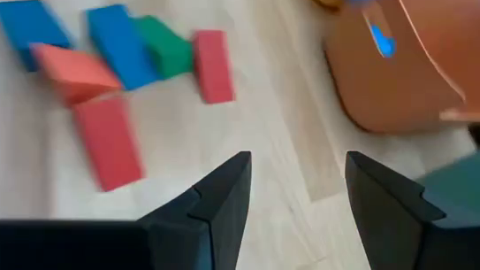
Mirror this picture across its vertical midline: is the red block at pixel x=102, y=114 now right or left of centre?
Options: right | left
right
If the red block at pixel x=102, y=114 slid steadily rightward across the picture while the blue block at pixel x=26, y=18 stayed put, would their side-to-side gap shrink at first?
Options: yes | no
no
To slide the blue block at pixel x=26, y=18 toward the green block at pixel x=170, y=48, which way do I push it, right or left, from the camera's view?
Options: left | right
right
